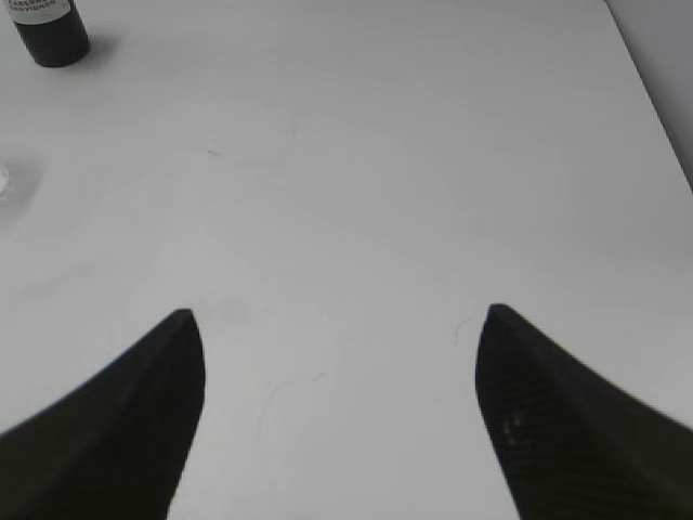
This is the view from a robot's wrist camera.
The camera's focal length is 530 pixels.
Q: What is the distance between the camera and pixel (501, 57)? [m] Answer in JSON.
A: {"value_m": 0.55}
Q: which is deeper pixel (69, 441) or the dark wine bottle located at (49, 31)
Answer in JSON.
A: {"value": "dark wine bottle located at (49, 31)"}
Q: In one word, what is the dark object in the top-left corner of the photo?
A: bottle
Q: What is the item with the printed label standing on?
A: It is standing on a plain white surface.
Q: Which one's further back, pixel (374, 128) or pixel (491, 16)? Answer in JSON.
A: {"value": "pixel (491, 16)"}
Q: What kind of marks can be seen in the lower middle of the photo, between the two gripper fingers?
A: thin, faint curved lines
